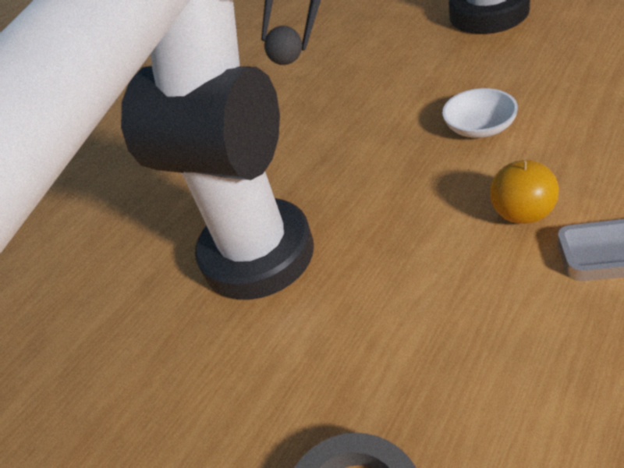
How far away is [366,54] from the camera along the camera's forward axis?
94.8 cm

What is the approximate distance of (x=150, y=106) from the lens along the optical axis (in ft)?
1.705

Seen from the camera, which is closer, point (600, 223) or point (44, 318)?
point (600, 223)

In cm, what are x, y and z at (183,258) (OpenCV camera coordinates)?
(-15.1, 2.9, 71.2)

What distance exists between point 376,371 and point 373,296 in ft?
0.288

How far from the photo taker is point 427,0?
103.0 centimetres

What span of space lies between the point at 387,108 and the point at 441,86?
8.4cm

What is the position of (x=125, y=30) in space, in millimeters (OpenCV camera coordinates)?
(-121, -132, 392)

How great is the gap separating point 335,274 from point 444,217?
0.140m

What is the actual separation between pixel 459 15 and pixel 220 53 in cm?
53.9

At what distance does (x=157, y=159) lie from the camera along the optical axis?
0.545m

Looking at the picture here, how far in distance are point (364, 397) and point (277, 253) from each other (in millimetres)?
180

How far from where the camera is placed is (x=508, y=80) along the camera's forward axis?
2.690 feet

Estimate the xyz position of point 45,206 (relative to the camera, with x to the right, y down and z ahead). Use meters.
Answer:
(-0.373, -0.039, 0.846)

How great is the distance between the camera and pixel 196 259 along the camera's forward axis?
658 millimetres

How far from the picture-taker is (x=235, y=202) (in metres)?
0.580

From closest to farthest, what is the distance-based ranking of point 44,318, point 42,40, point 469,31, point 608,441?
point 42,40, point 608,441, point 44,318, point 469,31

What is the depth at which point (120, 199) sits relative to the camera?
820mm

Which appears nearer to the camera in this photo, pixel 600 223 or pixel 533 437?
pixel 533 437

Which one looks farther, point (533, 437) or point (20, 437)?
point (20, 437)

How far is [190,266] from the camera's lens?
70.0 cm

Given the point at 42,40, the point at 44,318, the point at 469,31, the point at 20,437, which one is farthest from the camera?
the point at 469,31

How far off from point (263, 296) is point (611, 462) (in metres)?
0.348
